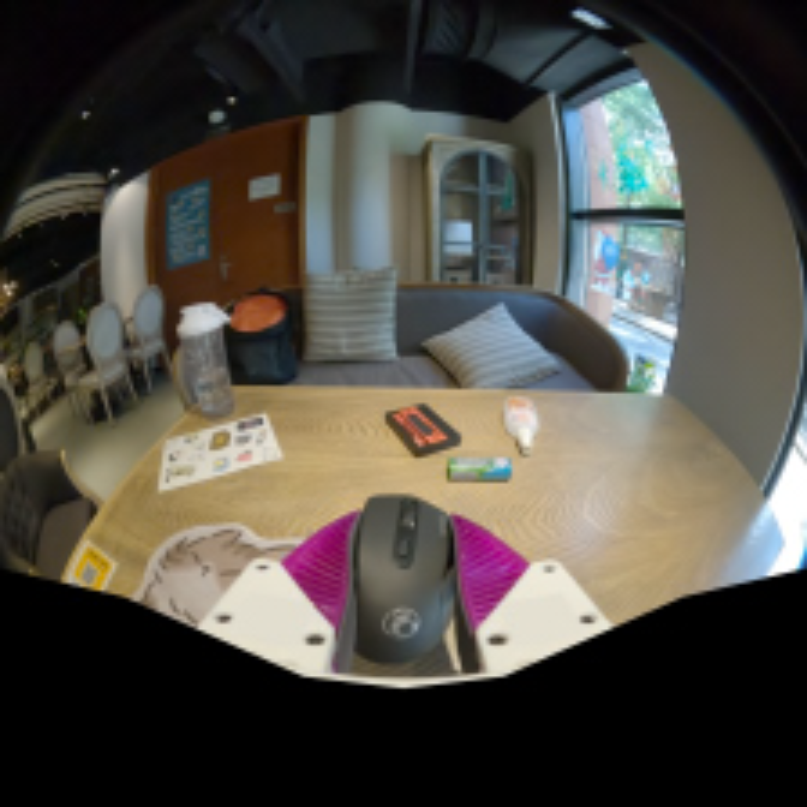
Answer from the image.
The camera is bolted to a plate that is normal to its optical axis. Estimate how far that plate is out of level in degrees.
62 degrees
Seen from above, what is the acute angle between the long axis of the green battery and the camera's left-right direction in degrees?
6 degrees
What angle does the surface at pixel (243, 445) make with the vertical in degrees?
89 degrees
